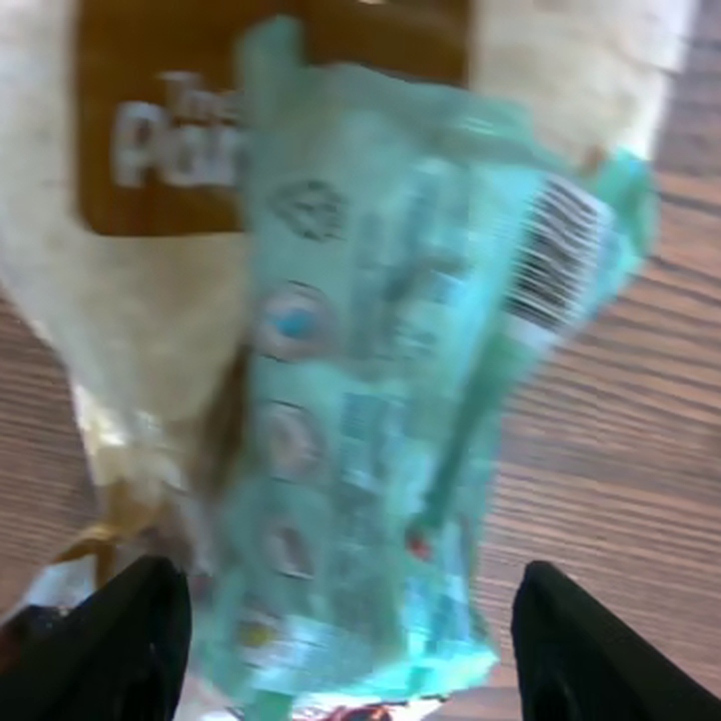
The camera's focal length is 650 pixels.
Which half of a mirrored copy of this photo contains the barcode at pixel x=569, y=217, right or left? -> Left.
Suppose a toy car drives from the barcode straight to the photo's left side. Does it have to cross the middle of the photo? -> Yes.
